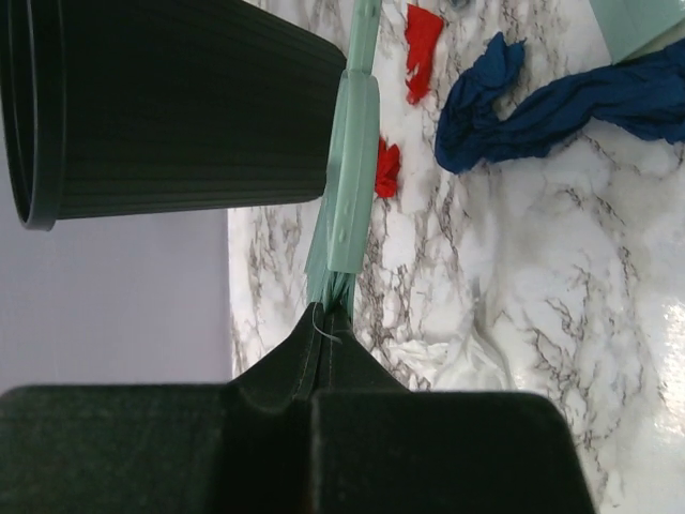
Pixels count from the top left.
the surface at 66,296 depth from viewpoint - 52.5 centimetres.
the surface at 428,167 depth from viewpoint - 36.9 centimetres.
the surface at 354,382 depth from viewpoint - 8.1 centimetres.
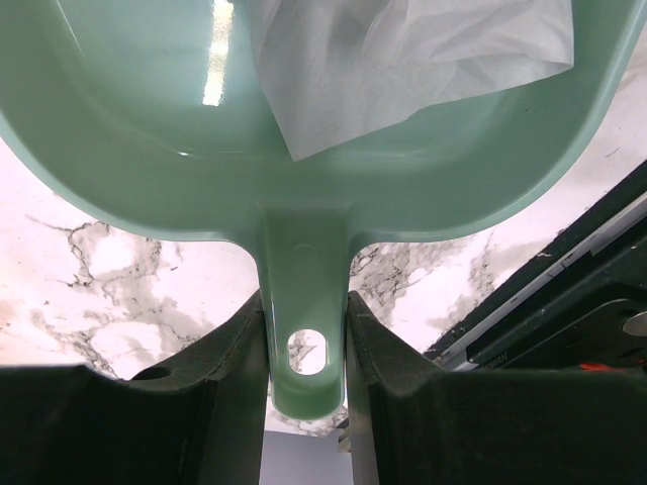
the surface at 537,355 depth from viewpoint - 24.9 centimetres.
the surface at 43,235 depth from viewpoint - 18.8 centimetres.
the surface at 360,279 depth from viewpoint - 20.3 centimetres.
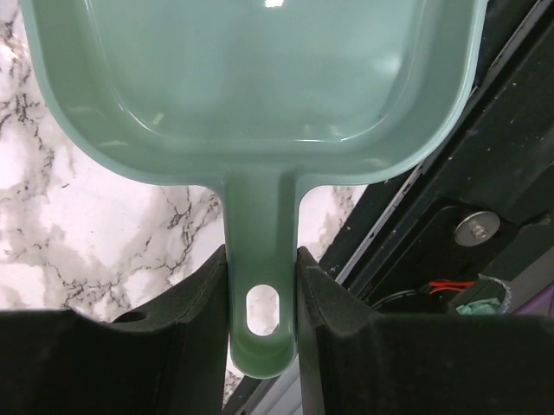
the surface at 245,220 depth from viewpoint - 11.6 centimetres.
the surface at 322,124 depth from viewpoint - 13.2 centimetres.
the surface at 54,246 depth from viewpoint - 20.8 centimetres.
